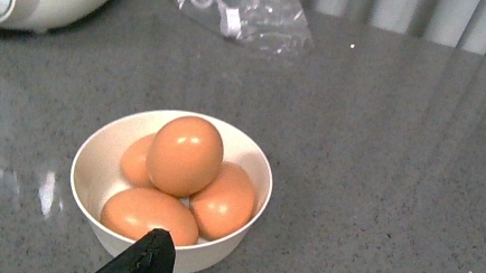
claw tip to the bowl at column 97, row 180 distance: 23 cm.
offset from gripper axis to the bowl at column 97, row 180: Left 14 cm, then down 9 cm.
